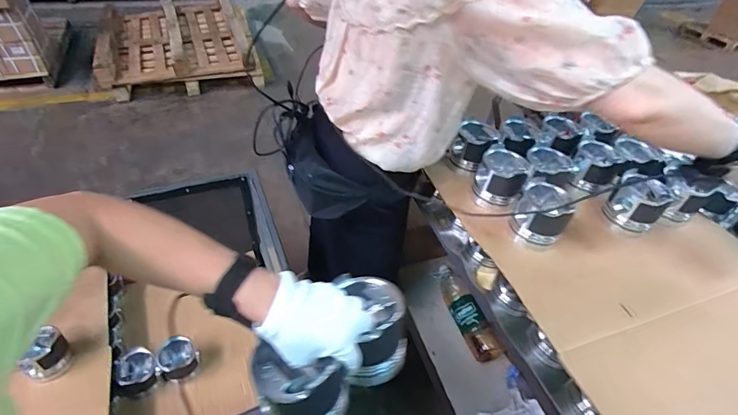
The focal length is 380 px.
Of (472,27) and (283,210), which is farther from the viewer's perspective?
(283,210)

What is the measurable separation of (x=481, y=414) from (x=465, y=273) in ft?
1.421

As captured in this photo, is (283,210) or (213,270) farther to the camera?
(283,210)

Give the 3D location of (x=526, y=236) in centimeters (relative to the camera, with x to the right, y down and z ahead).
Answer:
(31.0, 5.7, 75.4)

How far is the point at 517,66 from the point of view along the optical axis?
0.542m

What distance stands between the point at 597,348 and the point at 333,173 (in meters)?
0.563

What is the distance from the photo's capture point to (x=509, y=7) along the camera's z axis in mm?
503

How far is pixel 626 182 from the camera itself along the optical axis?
0.813 meters

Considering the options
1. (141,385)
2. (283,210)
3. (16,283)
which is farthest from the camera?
(283,210)

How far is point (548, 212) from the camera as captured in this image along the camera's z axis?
692 mm

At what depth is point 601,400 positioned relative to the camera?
21.65 inches

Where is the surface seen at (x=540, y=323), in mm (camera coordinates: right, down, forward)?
(285, 193, 638)

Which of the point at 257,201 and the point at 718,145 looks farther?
the point at 257,201

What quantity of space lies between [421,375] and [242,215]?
83.4 cm

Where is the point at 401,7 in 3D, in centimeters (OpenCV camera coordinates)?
(4.8, -29.6, 56.8)

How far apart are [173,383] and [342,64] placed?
3.134 feet

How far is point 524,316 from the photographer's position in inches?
30.01

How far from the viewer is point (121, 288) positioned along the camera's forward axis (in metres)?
1.230

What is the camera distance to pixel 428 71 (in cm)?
62.8

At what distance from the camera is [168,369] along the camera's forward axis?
1029 mm

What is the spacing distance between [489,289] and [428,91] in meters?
0.438

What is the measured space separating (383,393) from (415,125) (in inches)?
41.80

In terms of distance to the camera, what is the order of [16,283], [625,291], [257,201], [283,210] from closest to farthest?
[16,283] < [625,291] < [257,201] < [283,210]
